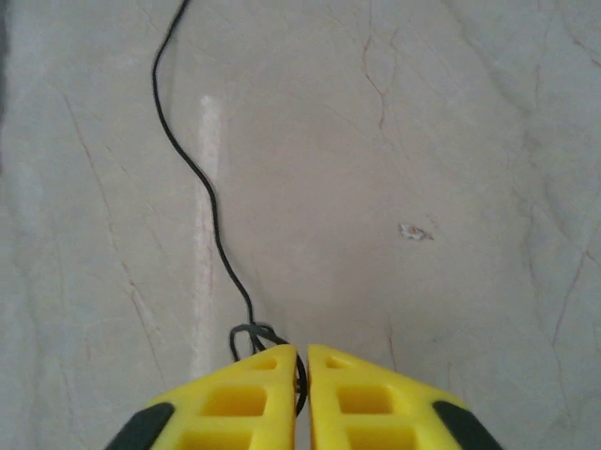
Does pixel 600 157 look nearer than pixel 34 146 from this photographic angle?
Yes

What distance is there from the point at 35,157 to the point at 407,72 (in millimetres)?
146

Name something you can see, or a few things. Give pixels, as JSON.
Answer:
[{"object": "thin black flexible cable", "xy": [214, 216]}]

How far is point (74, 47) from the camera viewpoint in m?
0.147

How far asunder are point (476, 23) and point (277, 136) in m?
0.078

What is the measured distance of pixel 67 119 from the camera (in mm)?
145

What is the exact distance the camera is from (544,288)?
0.115 meters

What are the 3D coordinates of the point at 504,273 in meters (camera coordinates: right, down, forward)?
(0.066, 0.015, 0.117)

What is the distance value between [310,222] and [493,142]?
66 millimetres

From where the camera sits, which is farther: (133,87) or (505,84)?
(133,87)

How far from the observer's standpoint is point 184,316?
0.432 feet

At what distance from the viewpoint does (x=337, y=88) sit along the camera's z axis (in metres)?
0.130

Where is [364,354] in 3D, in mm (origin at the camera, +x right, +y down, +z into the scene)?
(23, 42, 121)

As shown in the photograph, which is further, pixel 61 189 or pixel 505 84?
pixel 61 189

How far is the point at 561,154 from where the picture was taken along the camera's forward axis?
0.117 meters

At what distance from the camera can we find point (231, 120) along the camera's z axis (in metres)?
0.135

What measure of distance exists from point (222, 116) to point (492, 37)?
0.097m

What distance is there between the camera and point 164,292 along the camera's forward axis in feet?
0.438
